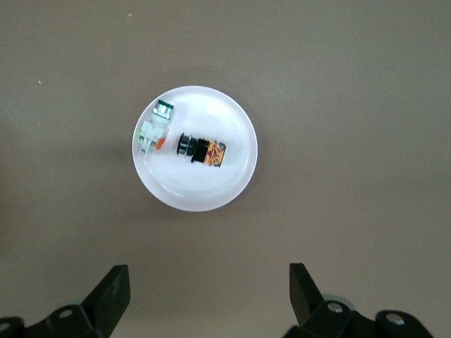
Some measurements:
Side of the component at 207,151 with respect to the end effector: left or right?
left
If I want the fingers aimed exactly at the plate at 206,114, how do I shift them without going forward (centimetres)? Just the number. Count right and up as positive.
[-1.8, 11.3]
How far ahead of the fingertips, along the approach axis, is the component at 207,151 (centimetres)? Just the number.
23.2
